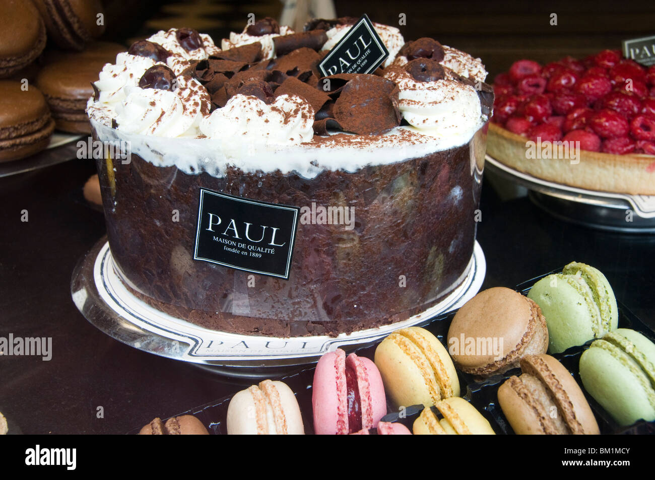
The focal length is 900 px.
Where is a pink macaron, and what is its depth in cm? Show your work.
Pixel: (346, 394)
Edge pixels: (345, 353), (345, 434)
Size in pixels = 434 - 353 = 81 px
Actual size ≈ 3.9 cm
Distance = focal length × actual size / size in pixels = 900 × 3.9 / 81 = 43.3 cm
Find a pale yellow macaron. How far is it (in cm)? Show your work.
Pixel: (416, 368)
Edge pixels: (384, 339), (449, 397)
Size in pixels = √((449 - 384)² + (397 - 339)²) = 87 px
Actual size ≈ 4.3 cm
Distance = focal length × actual size / size in pixels = 900 × 4.3 / 87 = 44.5 cm
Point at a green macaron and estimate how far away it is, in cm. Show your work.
Pixel: (576, 305)
Edge pixels: (569, 263), (582, 344)
Size in pixels = √((582 - 569)² + (344 - 263)²) = 82 px
Actual size ≈ 4.4 cm
Distance = focal length × actual size / size in pixels = 900 × 4.4 / 82 = 48.3 cm
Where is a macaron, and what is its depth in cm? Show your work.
Pixel: (546, 400)
Edge pixels: (507, 379), (598, 430)
Size in pixels = √((598 - 507)² + (430 - 379)²) = 104 px
Actual size ≈ 4.9 cm
Distance = focal length × actual size / size in pixels = 900 × 4.9 / 104 = 42.4 cm
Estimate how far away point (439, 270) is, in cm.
51.0
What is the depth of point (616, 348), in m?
0.440
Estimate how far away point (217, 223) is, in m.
0.461
